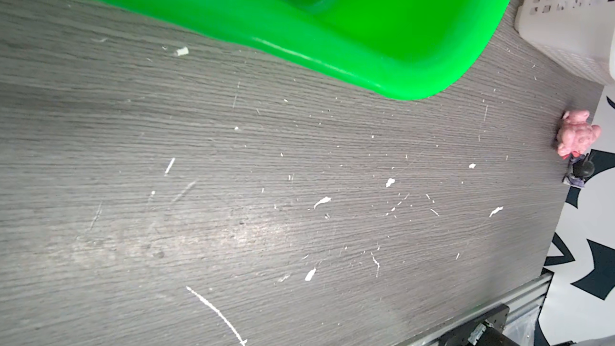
gripper opening for the pink toy - 0.061 m
the pink toy range from camera - 0.471 m
